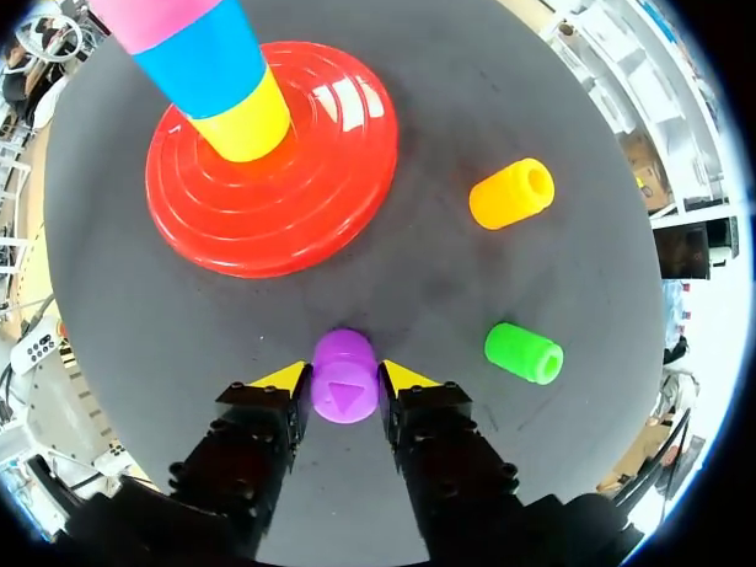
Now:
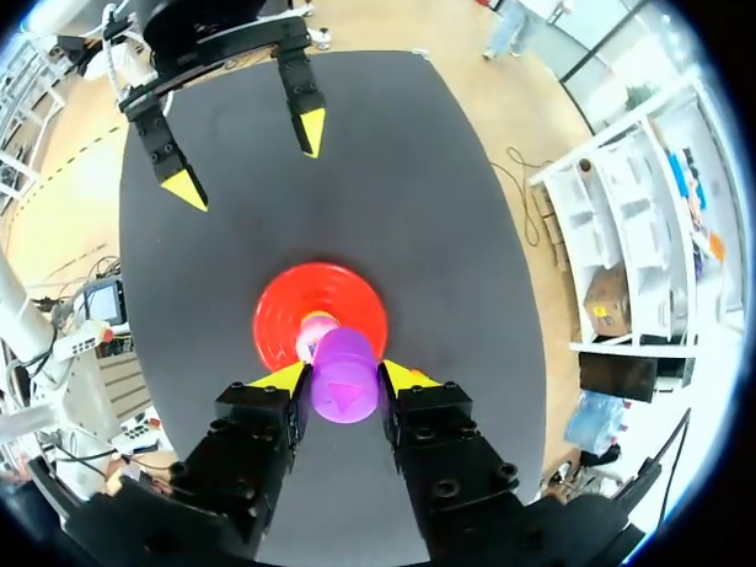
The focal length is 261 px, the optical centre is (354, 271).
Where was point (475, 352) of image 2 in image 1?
[559, 148]
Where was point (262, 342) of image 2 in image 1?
[153, 197]
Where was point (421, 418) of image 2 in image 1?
on the gripper
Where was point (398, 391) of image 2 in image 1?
on the gripper
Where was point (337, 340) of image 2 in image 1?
moved
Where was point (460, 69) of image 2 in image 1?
out of view
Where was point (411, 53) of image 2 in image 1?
out of view
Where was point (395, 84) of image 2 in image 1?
out of view
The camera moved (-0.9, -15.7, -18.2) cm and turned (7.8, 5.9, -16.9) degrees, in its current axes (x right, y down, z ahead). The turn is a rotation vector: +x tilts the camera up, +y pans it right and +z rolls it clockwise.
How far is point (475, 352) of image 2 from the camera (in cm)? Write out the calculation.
Same point in image 1: (559, 148)
Lens distortion: too large to triangulate
Depth ≈ 36.4 cm
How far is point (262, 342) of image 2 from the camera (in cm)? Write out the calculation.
Same point in image 1: (153, 197)
Lens distortion: too large to triangulate
Depth ≈ 30.2 cm
